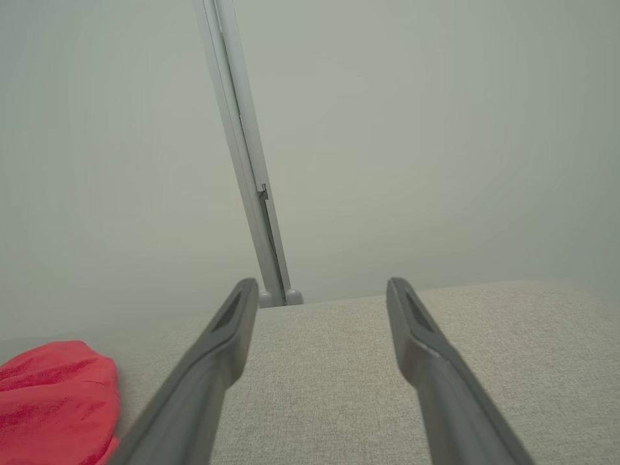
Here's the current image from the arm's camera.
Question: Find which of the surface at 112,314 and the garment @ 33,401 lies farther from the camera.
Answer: the surface at 112,314

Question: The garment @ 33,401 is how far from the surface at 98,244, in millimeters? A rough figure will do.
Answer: 610 mm

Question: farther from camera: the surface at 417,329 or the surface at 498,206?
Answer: the surface at 498,206

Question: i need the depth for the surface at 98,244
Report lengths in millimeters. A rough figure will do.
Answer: 779 mm

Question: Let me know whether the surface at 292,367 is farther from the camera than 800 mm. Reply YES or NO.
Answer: NO

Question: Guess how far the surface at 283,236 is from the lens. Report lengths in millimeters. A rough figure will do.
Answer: 744 mm

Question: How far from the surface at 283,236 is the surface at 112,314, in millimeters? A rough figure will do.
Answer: 516 mm

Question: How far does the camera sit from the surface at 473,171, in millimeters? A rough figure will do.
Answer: 657 mm

